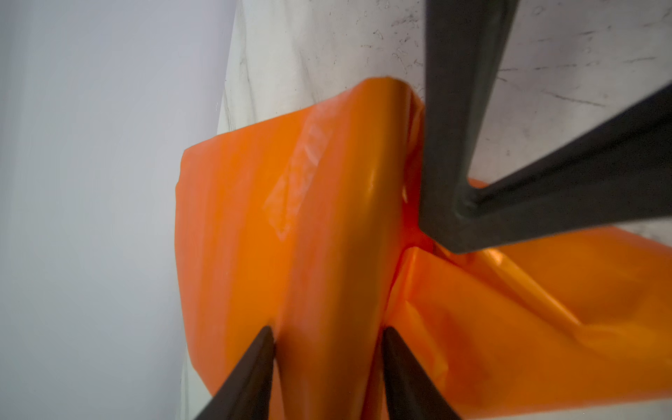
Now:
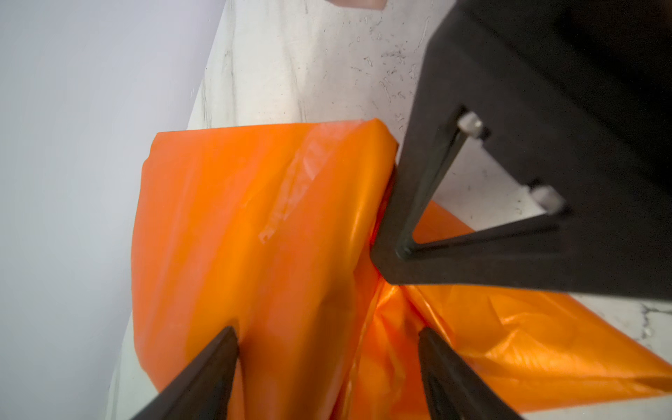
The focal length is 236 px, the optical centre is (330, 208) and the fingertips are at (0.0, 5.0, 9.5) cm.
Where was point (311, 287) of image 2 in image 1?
[327, 280]
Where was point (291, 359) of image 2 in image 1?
[319, 358]
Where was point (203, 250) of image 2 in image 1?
[226, 253]
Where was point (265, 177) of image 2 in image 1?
[275, 172]
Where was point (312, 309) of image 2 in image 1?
[330, 303]
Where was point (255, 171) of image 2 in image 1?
[265, 167]
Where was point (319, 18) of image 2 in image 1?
[323, 3]
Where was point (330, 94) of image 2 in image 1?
[342, 79]
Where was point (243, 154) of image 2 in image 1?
[253, 152]
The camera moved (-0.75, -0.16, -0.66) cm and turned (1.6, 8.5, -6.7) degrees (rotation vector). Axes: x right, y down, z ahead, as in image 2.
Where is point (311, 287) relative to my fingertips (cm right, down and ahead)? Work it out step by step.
In image 1: (327, 280)
Lens distortion: small
With the camera's turn undone = (327, 280) rotated by (-1.6, -8.5, 6.7) degrees = (282, 286)
Parallax in x = 282 − 311 = -29 px
Pixels from centre = 282 − 330 = -48 px
Depth = (focal length × move right − pixels from centre × move ahead) / parallax = (236 × (-0.75) − (-48) × (-0.66)) / (-29) = (-177 − 31.68) / (-29) = -208.68 / (-29) = 7.2 cm
Right of the camera = (x − centre x) × depth / focal length = (311 − 330) × 7.2 / 236 = -0.6 cm
Down from the camera = (y − centre y) × depth / focal length = (287 − 208) × 7.2 / 236 = 2.4 cm
Offset = (right, down, depth) − fingertips = (-0.6, 2.4, 7.2) − (0.0, 5.0, 9.5) = (-0.6, -2.6, -2.3) cm
Between the fingers? no
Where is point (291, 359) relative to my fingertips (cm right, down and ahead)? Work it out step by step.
In image 1: (319, 358)
Lens distortion: small
With the camera's turn undone = (319, 358) rotated by (-1.6, -8.5, 6.7) degrees = (264, 367)
Parallax in x = 264 − 291 = -27 px
Pixels from centre = 264 − 330 = -66 px
Depth = (focal length × move right − pixels from centre × move ahead) / parallax = (236 × (-0.75) − (-66) × (-0.66)) / (-27) = (-177 − 43.56) / (-27) = -220.56 / (-27) = 8.2 cm
Right of the camera ≈ -1.4 cm
Down from the camera ≈ 4.9 cm
Offset = (right, down, depth) − fingertips = (-1.4, 4.9, 8.2) − (0.0, 5.0, 9.5) = (-1.4, -0.1, -1.3) cm
Between the fingers? yes
